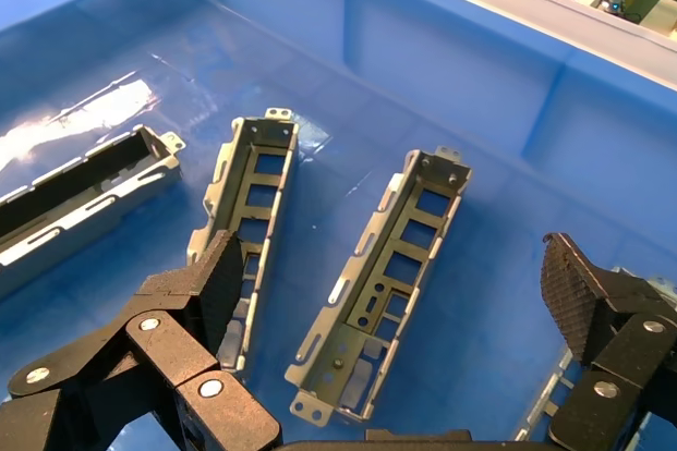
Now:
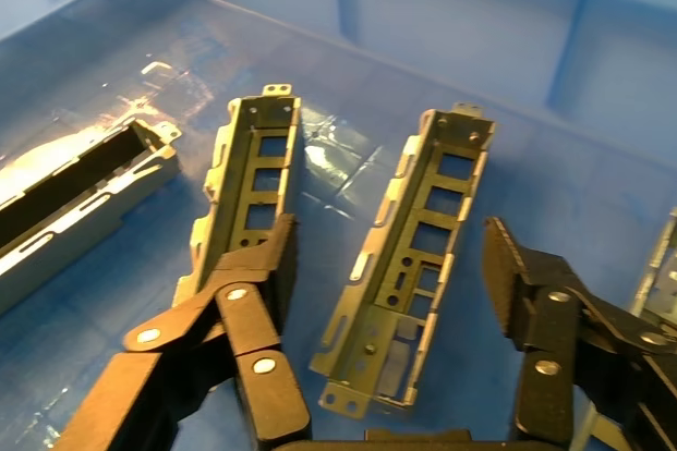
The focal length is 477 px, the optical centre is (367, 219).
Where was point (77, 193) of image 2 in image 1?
[83, 188]
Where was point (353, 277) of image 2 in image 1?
[331, 299]
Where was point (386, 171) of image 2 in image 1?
[370, 200]
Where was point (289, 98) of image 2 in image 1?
[289, 123]
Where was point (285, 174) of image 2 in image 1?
[278, 196]
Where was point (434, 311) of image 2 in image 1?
[397, 337]
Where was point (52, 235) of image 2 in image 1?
[59, 231]
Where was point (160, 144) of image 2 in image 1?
[165, 153]
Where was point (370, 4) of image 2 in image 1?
[372, 41]
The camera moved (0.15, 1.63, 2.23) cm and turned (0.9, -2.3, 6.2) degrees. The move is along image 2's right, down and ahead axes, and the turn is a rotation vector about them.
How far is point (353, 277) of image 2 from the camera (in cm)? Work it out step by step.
In image 1: (331, 299)
Lens distortion: small
Corrected for the turn = (331, 299) rotated by (-0.9, 2.3, -6.2) degrees = (359, 309)
Shift in y = 309 − 277 = 32 px
Pixels from centre = 309 − 219 = 90 px
Depth = (focal length × move down − pixels from centre × move ahead) ÷ shift = (477 × 1.63 − 90 × 2.23) ÷ 32 = (777.51 − 200.7) ÷ 32 = 576.81 ÷ 32 = 18.0 cm
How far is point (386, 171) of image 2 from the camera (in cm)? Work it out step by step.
In image 1: (370, 200)
Lens distortion: small
Corrected for the turn = (370, 200) rotated by (-0.9, 2.3, -6.2) degrees = (387, 206)
Shift in y = 206 − 171 = 35 px
Pixels from centre = 206 − 219 = -13 px
Depth = (focal length × move down − pixels from centre × move ahead) ÷ shift = (477 × 1.63 − (-13) × 2.23) ÷ 35 = (777.51 − (-28.99)) ÷ 35 = 806.5 ÷ 35 = 23.0 cm
